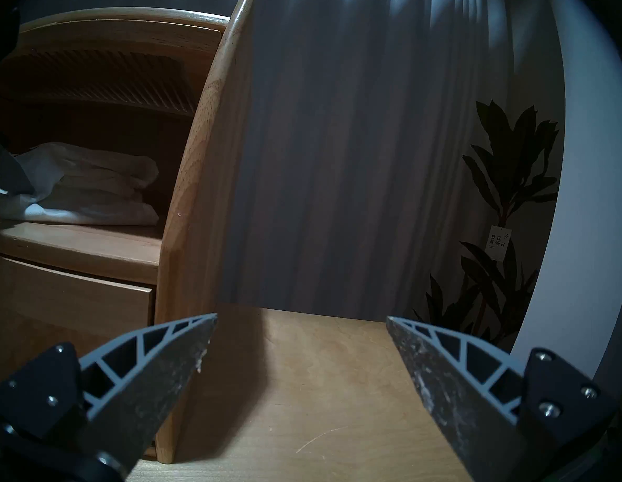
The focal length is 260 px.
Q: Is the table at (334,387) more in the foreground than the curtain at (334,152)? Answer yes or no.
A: yes
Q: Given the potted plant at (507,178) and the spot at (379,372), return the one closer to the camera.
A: spot at (379,372)
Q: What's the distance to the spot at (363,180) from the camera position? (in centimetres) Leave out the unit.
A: 106.5
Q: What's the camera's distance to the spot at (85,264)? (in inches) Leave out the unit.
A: 5.2
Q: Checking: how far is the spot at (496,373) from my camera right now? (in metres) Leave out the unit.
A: 0.060
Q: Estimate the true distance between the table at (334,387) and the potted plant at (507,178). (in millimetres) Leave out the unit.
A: 995
